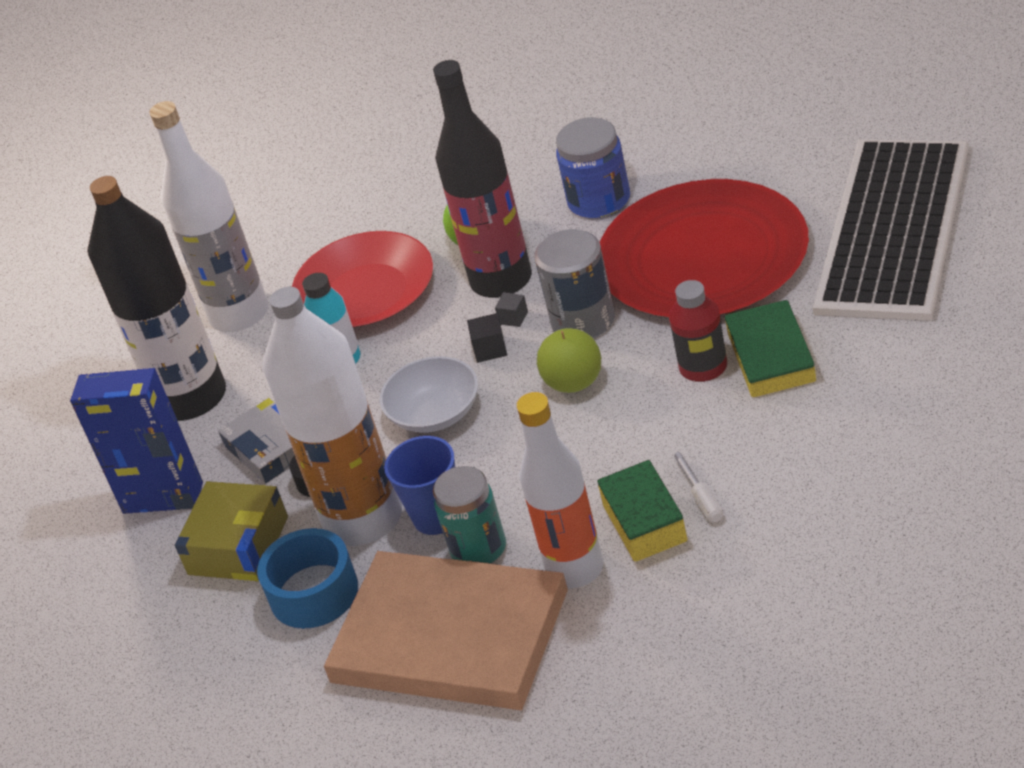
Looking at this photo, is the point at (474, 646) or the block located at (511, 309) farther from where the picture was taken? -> block located at (511, 309)
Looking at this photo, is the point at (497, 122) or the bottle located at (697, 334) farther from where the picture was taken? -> point at (497, 122)
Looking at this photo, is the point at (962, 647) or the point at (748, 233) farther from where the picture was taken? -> point at (748, 233)
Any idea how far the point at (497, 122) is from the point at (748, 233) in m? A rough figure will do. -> 0.4
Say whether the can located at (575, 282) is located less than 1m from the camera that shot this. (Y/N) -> N
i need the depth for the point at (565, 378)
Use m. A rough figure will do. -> 2.2
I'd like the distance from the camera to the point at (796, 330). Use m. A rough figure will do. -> 2.2
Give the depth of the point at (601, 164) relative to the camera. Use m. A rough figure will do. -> 2.4
